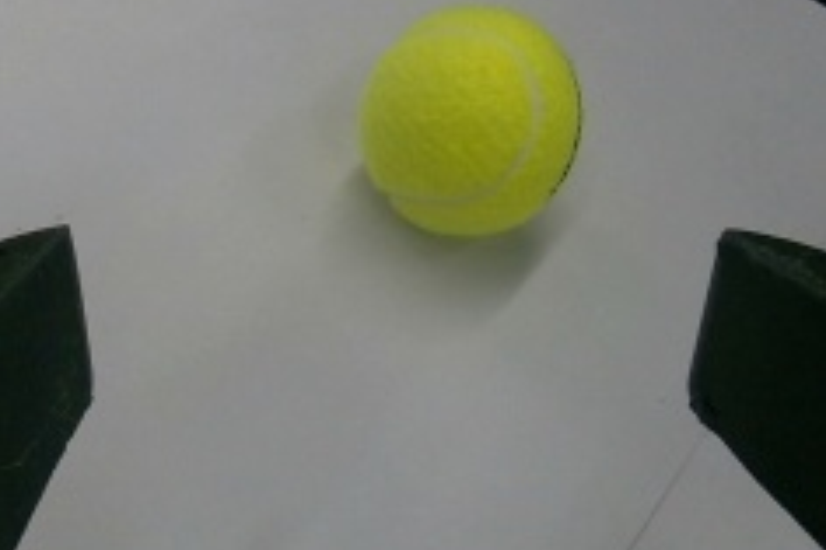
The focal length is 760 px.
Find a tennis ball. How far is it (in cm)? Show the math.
Position in the image: (470, 113)
Endpoints: (470, 8), (470, 236)
Apparent span = 236 - 8 = 228 px
Actual span ~ 6.3 cm
Depth = focal length * actual span / apparent span = 760 * 6.3 / 228 = 21.0 cm
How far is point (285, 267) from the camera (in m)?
0.231
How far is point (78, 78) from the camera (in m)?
0.260
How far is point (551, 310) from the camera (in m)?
0.241
